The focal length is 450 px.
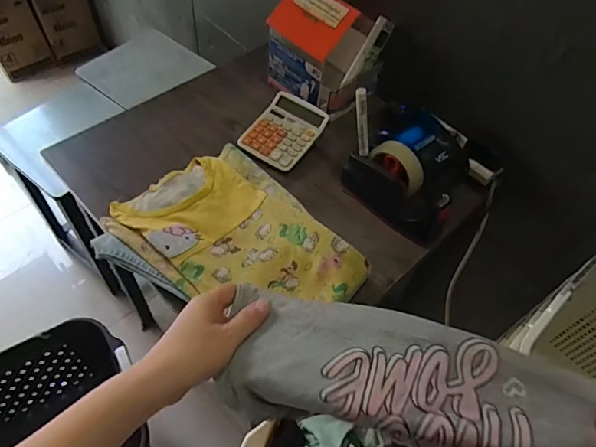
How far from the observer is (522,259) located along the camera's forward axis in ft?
2.881

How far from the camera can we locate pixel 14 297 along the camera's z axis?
1.675 meters

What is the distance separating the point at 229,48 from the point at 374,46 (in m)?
0.688

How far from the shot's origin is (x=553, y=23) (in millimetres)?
656

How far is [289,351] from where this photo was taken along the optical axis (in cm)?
39.6

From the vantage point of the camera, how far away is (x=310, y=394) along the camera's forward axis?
0.367 m

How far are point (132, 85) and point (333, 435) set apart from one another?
3.781 feet

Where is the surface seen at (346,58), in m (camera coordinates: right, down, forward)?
(0.095, -0.321, 0.874)

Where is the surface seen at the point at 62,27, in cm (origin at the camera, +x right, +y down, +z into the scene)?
(-105.4, -87.9, 201.2)

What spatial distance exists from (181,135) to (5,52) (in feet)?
5.452

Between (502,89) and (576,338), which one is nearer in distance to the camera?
(502,89)

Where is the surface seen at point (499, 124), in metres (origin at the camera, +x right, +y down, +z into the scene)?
(0.345, -0.170, 0.771)

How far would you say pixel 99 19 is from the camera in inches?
81.52

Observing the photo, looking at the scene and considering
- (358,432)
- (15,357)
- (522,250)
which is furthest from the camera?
(15,357)

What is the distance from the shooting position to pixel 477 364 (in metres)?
0.373

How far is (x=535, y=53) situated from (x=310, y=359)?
0.599 m

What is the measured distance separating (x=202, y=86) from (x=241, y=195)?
12.93 inches

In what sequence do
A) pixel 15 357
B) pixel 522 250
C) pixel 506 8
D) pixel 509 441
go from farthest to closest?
pixel 15 357
pixel 522 250
pixel 506 8
pixel 509 441

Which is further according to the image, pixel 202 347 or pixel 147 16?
pixel 147 16

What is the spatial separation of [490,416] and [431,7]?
2.226 ft

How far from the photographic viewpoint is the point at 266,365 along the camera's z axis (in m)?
0.384

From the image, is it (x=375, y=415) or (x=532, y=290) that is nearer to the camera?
(x=375, y=415)

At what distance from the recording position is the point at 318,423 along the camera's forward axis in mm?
576
